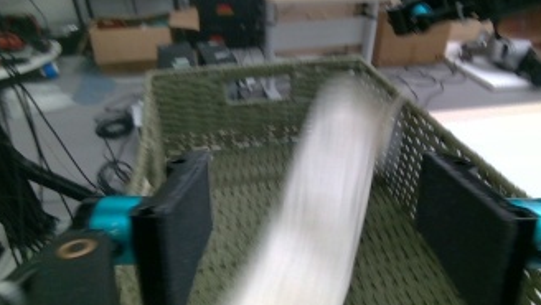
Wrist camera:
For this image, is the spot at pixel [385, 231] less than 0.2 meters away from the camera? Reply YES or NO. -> NO.
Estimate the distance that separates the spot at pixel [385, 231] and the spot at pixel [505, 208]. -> Roughly 0.305 meters.
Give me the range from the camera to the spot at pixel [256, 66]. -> Roughly 0.431 meters.
